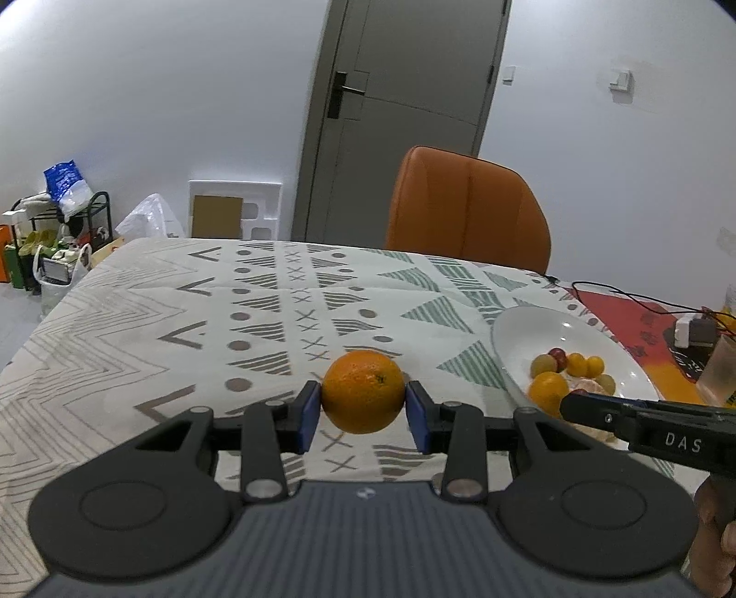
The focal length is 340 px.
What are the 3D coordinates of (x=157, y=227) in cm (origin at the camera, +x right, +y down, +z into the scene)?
(-90.6, -34.6, 127.1)

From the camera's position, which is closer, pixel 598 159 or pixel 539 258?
pixel 539 258

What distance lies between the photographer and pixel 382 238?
177.7 centimetres

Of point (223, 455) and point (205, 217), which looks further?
point (205, 217)

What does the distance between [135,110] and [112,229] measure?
0.63m

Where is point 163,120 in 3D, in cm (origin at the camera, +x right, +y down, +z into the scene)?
(-93.8, -87.0, 121.6)

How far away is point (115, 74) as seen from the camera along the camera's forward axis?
3.291 ft

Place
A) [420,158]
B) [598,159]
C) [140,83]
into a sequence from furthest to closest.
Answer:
[140,83]
[598,159]
[420,158]

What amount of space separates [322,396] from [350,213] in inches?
63.68

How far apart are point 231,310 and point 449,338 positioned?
213 millimetres

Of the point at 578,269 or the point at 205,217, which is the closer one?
the point at 578,269

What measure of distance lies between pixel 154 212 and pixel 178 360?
1.37 m

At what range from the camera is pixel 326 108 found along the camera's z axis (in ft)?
4.51

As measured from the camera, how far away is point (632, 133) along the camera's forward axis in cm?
71.9

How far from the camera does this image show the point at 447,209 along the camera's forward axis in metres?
0.75

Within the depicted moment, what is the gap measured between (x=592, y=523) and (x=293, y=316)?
301 mm

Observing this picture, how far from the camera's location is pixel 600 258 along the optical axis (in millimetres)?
924

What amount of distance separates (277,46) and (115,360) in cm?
154.5

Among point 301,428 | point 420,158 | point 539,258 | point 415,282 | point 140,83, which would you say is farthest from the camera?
point 140,83

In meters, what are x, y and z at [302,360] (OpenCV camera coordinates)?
(-0.048, 0.042, 0.262)

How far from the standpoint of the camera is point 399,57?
1.29 meters

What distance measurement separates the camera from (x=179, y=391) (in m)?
0.21

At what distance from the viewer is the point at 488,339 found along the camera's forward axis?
343mm
